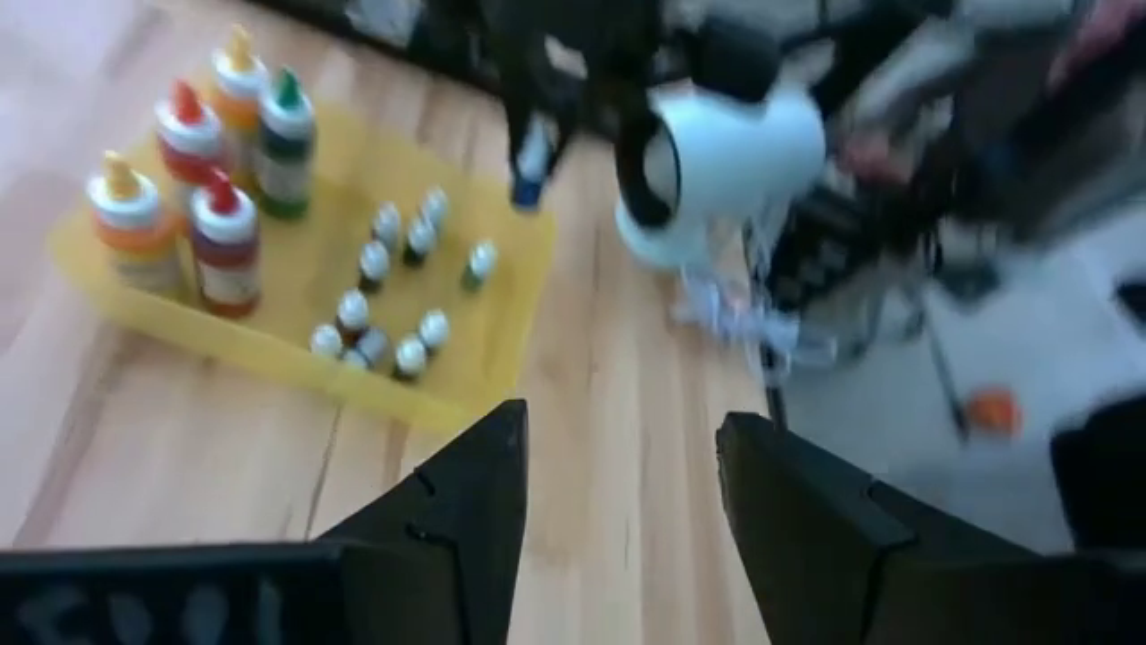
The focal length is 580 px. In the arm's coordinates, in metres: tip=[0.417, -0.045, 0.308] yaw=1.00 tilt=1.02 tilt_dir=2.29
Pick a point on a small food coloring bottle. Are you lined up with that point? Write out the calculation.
Small food coloring bottle: at (224, 214)
Going straight down, the gripper lands at: (386, 630)
Gap right in the picture ≈ -0.132 m
Gap up in the picture ≈ 0.173 m
Picture right, in the arm's axes = (cos(yaw), sin(yaw)) = (cos(1.00), sin(1.00)) = (0.540, 0.841)
Picture up, in the arm's axes = (-sin(yaw), cos(yaw)) = (-0.841, 0.540)
Move = gap right * picture right + gap up * picture up = -0.132 * (0.540, 0.841) + 0.173 * (-0.841, 0.540) = (-0.217, -0.018) m
Goal = tip + move = (0.417, -0.045) + (-0.217, -0.018) = (0.200, -0.063) m
Length of the move = sqrt((-0.217)^2 + (-0.018)^2) = 0.218 m
Lined up (within 0.02 m)? 0.218 >= 0.02, so no
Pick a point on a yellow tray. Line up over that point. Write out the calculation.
Yellow tray: at (371, 167)
Going straight down, the gripper lands at: (386, 630)
Gap right in the picture ≈ -0.076 m
Gap up in the picture ≈ 0.310 m
Picture right, in the arm's axes = (cos(yaw), sin(yaw)) = (cos(1.00), sin(1.00)) = (0.540, 0.841)
Picture up, in the arm's axes = (-sin(yaw), cos(yaw)) = (-0.841, 0.540)
Move = gap right * picture right + gap up * picture up = -0.076 * (0.540, 0.841) + 0.310 * (-0.841, 0.540) = (-0.302, 0.103) m
Goal = tip + move = (0.417, -0.045) + (-0.302, 0.103) = (0.115, 0.058) m
Length of the move = sqrt((-0.302)^2 + 0.103^2) = 0.319 m
Lined up before the move (within 0.02 m)? 0.319 >= 0.02, so no
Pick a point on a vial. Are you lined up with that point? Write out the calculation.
Vial: at (376, 257)
Going straight down, the gripper lands at: (386, 630)
Gap right in the picture ≈ -0.056 m
Gap up in the picture ≈ 0.216 m
Picture right, in the arm's axes = (cos(yaw), sin(yaw)) = (cos(1.00), sin(1.00)) = (0.540, 0.841)
Picture up, in the arm's axes = (-sin(yaw), cos(yaw)) = (-0.841, 0.540)
Move = gap right * picture right + gap up * picture up = -0.056 * (0.540, 0.841) + 0.216 * (-0.841, 0.540) = (-0.212, 0.070) m
Goal = tip + move = (0.417, -0.045) + (-0.212, 0.070) = (0.205, 0.025) m
Length of the move = sqrt((-0.212)^2 + 0.070^2) = 0.223 m
Lined up (within 0.02 m)? 0.223 >= 0.02, so no
